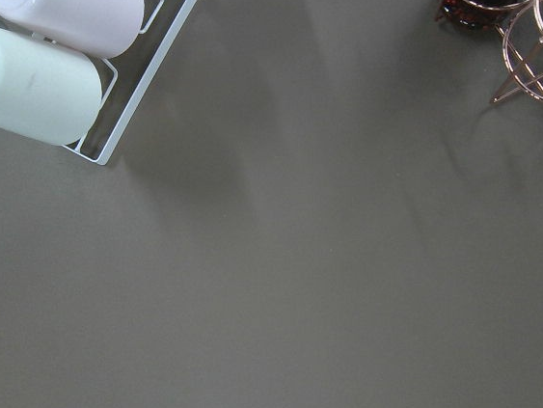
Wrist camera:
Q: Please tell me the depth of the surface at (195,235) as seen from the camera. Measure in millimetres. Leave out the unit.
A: 413
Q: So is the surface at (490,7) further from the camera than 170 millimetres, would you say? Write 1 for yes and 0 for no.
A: 1
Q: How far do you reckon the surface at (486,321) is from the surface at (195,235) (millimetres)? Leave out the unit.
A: 259
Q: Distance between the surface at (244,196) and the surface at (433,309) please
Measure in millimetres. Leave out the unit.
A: 189
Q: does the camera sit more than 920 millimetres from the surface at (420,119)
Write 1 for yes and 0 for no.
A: 0
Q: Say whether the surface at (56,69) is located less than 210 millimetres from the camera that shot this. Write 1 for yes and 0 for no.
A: 0
